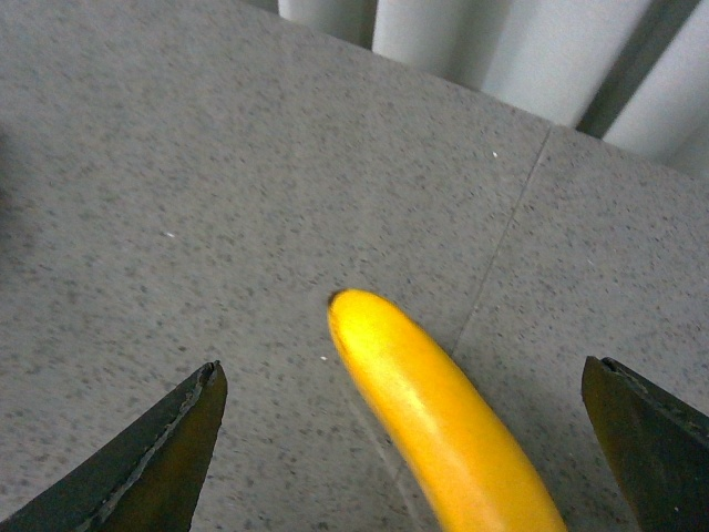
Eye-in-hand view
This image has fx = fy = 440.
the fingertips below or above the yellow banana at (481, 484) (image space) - above
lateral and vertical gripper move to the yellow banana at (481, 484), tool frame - 1.3 inches to the right / 2.3 inches down
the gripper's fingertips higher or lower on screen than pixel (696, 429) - higher
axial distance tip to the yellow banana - 0.4 inches
